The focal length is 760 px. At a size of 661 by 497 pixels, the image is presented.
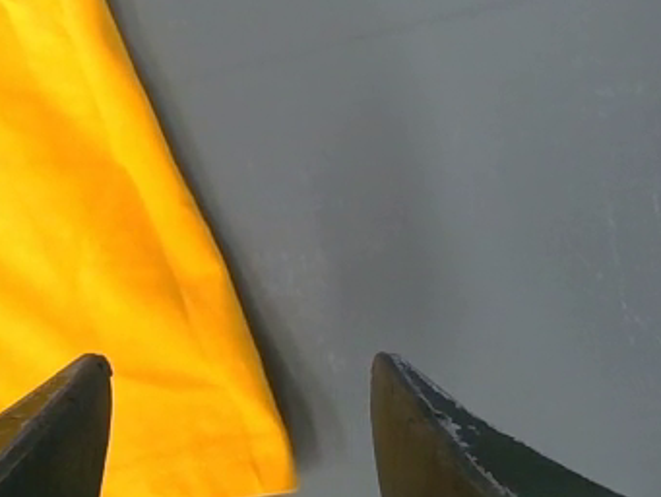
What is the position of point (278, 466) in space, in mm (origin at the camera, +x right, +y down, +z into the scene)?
(-18, 72, 249)

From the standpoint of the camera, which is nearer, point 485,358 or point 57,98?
point 485,358

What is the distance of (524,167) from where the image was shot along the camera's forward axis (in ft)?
0.794

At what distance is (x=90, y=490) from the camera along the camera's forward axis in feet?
0.411

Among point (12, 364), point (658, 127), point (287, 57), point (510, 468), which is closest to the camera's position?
point (510, 468)

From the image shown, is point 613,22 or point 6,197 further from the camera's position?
point 6,197

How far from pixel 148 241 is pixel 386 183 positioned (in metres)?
0.086

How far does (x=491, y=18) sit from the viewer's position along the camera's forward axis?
0.242 metres

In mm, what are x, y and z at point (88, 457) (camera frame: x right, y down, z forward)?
(-41, 35, 123)

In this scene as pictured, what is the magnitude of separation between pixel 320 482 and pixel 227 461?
33mm

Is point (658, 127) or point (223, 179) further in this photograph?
point (223, 179)

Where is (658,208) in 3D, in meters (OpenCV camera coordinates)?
(0.096, -0.012, 0.234)

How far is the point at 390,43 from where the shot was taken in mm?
249

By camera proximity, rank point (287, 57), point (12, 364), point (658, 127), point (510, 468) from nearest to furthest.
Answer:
point (510, 468) → point (658, 127) → point (287, 57) → point (12, 364)

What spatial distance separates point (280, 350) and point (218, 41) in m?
0.109

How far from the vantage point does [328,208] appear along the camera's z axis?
25.7 centimetres

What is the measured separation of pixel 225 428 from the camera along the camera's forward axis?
0.839 ft

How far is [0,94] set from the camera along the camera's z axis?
0.892 ft

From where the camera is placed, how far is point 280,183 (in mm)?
260

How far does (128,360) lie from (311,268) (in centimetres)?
7.4

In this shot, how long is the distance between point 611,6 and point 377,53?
70mm

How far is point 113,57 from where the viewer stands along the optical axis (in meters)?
0.264

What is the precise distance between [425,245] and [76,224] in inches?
4.89
